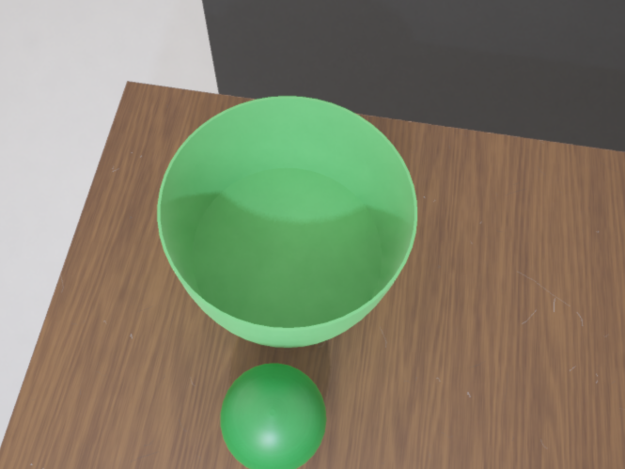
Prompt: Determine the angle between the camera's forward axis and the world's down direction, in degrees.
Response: approximately 23 degrees

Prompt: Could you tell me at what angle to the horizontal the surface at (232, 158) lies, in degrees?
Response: approximately 84 degrees

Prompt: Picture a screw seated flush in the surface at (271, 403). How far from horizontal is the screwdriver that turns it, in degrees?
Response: approximately 81 degrees

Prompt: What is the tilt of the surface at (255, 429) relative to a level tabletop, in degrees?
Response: approximately 24 degrees

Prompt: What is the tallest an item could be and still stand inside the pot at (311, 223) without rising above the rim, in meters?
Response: approximately 0.08 metres

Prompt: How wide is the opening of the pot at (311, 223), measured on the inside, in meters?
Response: approximately 0.16 metres

